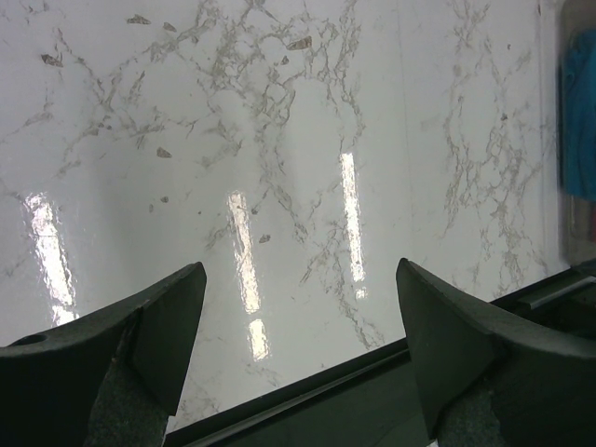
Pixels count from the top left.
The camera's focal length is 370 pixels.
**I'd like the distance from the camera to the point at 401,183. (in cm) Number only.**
37.6

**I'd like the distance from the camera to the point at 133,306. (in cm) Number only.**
9.5

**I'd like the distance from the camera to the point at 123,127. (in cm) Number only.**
25.2

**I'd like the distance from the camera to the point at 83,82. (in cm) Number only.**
23.9

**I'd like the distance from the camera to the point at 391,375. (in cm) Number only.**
39.2

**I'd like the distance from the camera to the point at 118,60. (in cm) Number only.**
24.7

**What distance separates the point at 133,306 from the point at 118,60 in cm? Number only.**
21.8

